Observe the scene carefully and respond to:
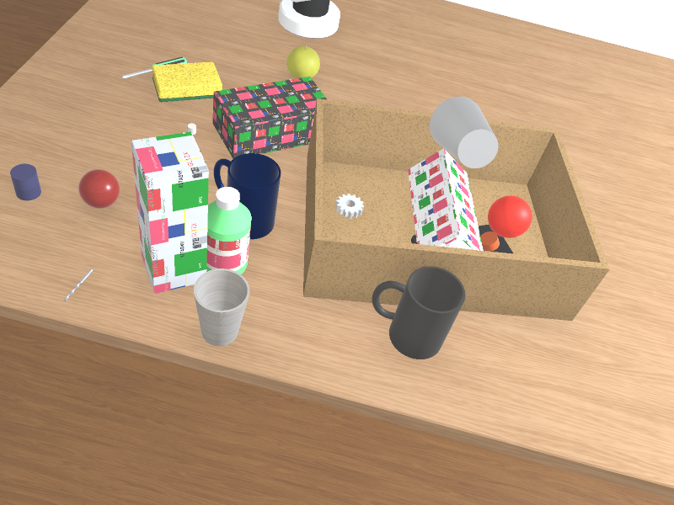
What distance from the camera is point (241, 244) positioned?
2.896 ft

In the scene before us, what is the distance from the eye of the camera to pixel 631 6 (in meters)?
1.503

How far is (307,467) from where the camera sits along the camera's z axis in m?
1.516

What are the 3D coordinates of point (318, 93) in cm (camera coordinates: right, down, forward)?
(-3.1, -27.4, 113.5)

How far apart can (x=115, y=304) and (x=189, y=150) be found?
9.43 inches

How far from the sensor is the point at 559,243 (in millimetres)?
1018

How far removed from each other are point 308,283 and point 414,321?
16.0cm

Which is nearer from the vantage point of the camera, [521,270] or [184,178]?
[184,178]

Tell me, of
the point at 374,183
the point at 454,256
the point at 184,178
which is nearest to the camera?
the point at 184,178

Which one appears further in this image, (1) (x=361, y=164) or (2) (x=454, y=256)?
(1) (x=361, y=164)

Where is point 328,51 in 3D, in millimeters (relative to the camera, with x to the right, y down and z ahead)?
(-16, -411, 1351)

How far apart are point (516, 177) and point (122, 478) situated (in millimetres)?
1034

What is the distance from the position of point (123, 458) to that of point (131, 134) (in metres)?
0.761

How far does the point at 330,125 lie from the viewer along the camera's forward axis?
3.487 feet

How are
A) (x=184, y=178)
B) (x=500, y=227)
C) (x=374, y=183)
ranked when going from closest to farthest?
(x=184, y=178)
(x=500, y=227)
(x=374, y=183)

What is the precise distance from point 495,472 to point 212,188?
101.0cm

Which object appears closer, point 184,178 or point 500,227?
point 184,178

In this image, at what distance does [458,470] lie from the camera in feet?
5.151

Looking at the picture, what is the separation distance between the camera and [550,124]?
130.7 cm

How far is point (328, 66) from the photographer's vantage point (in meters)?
1.317

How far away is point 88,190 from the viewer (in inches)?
36.71

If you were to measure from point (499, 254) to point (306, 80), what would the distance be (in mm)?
493

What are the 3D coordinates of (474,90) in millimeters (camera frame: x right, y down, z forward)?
(280, -329, 1343)
